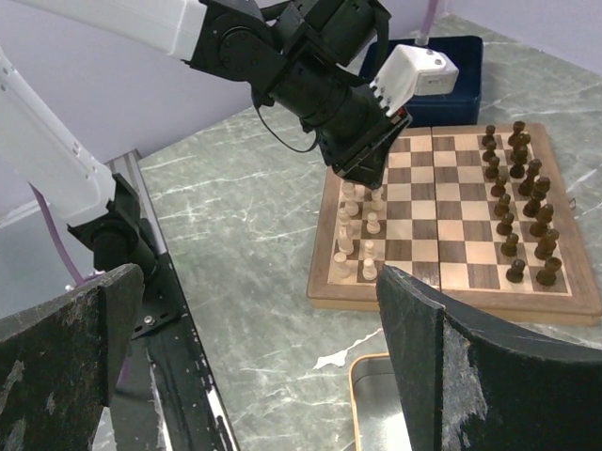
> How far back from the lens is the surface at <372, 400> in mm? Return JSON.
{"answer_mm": 400}
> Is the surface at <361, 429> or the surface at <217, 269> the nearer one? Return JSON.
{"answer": "surface at <361, 429>"}
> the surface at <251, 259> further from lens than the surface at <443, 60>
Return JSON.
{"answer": true}
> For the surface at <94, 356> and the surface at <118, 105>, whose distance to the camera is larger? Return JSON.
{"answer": "surface at <118, 105>"}
